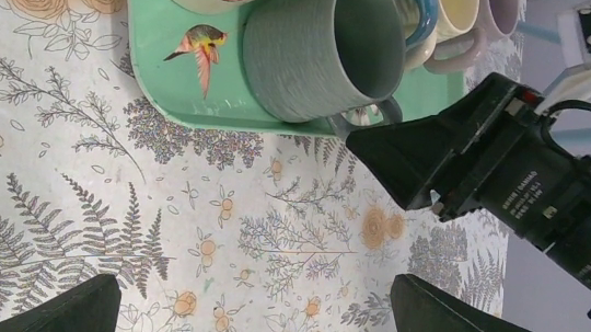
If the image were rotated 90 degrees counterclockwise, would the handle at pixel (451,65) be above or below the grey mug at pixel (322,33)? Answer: above
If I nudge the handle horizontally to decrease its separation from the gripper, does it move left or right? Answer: left
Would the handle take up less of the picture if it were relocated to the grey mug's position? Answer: no
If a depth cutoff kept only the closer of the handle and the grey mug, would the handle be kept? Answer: no
